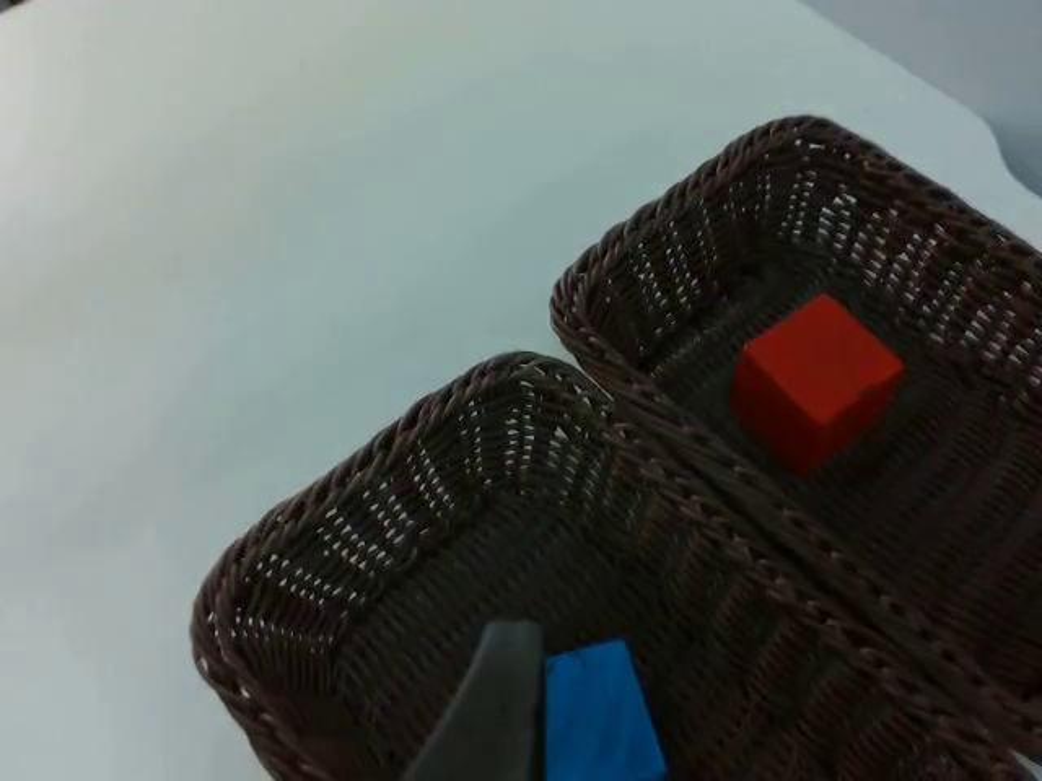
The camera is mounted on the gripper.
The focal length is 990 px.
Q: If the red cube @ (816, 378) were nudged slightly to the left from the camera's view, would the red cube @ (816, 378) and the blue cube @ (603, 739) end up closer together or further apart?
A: Closer together.
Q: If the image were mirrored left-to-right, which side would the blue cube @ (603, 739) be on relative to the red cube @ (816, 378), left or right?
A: Right.
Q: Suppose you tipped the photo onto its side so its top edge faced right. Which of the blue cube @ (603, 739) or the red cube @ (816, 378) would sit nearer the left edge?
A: The blue cube.
